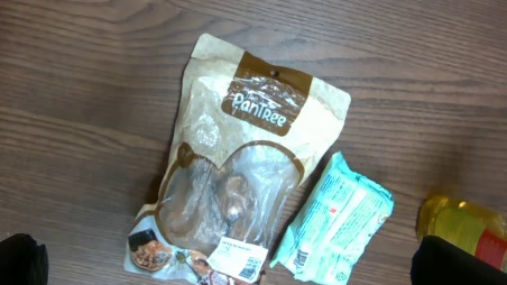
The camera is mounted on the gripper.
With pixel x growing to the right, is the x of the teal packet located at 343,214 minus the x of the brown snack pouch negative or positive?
positive
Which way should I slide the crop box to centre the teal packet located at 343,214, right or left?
right
